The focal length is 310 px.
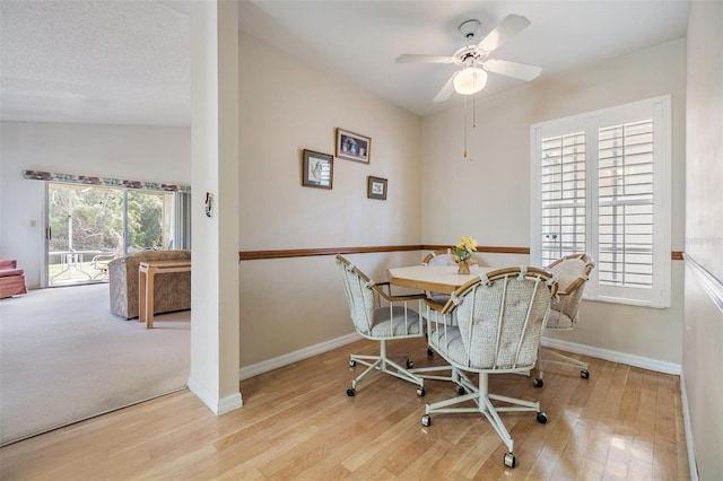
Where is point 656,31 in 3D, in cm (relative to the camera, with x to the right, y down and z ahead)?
(221, -157, 229)

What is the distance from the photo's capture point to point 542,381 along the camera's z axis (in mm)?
2283

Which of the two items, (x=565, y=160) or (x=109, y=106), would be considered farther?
(x=109, y=106)

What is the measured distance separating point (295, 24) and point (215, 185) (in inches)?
54.9

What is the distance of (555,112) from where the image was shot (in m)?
2.98

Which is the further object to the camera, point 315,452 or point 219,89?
point 219,89

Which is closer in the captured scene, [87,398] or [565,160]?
[87,398]

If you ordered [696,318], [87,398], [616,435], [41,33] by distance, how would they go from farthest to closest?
[41,33] → [87,398] → [616,435] → [696,318]

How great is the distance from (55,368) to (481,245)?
4061 mm

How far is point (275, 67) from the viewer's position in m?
2.57

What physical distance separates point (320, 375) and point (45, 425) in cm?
162

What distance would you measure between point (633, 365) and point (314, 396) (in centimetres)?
265

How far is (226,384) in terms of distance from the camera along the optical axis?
192cm

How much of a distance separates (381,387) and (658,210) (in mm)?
2609

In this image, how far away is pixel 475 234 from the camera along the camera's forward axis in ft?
11.7

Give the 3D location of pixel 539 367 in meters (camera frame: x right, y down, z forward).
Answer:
(1.34, 0.96, 2.31)

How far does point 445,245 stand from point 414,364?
1690 millimetres

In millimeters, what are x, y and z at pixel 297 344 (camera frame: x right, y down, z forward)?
(-577, 945, 2764)

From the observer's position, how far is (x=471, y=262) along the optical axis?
242 cm

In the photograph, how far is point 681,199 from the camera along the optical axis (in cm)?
236

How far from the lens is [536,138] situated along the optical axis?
10.1 feet

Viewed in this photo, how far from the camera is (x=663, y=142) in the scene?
244 cm

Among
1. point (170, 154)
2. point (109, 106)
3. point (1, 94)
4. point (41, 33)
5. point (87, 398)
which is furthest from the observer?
point (170, 154)
